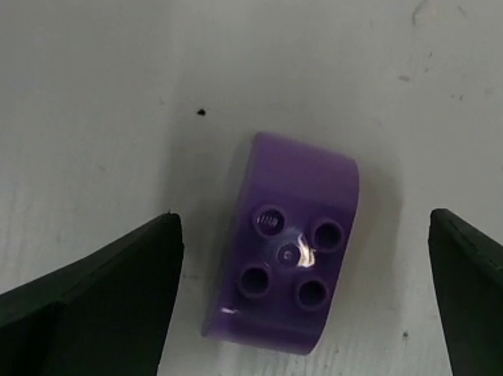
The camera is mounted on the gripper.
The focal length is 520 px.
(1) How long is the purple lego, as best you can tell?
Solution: Tip to tip, the purple lego measures about 0.058 m.
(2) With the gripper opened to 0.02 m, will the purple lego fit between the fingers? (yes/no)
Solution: No
